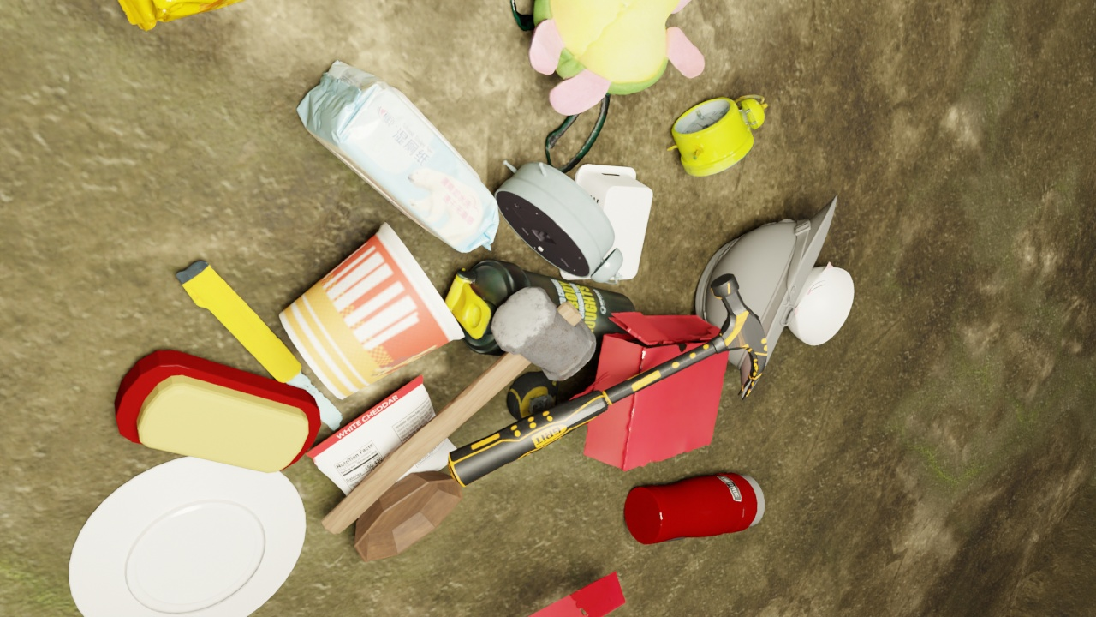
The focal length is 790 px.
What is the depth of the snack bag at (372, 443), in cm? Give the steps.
Opposite edges: (321, 473), (430, 398)
Actual size across the view ≈ 13.6 cm
Size in pixels = √((430 − 321)² + (473 − 398)²) = 132 px
Depth = focal length × actual size ÷ size in pixels = 790 × 13.6 ÷ 132 = 81.4 cm
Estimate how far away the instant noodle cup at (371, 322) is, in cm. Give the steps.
Opposite edges: (304, 362), (427, 276)
Actual size across the view ≈ 13.4 cm
Size in pixels = √((427 − 304)² + (362 − 276)²) = 150 px
Depth = focal length × actual size ÷ size in pixels = 790 × 13.4 ÷ 150 = 70.6 cm
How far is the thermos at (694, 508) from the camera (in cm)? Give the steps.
Opposite edges: (624, 517), (764, 497)
Actual size across the view ≈ 20.0 cm
Size in pixels = √((764 − 624)² + (517 − 497)²) = 141 px
Depth = focal length × actual size ÷ size in pixels = 790 × 20.0 ÷ 141 = 112.1 cm
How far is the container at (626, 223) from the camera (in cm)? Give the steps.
Opposite edges: (584, 164), (631, 279)
Actual size across the view ≈ 13.6 cm
Size in pixels = √((631 − 584)² + (279 − 164)²) = 124 px
Depth = focal length × actual size ÷ size in pixels = 790 × 13.6 ÷ 124 = 86.6 cm
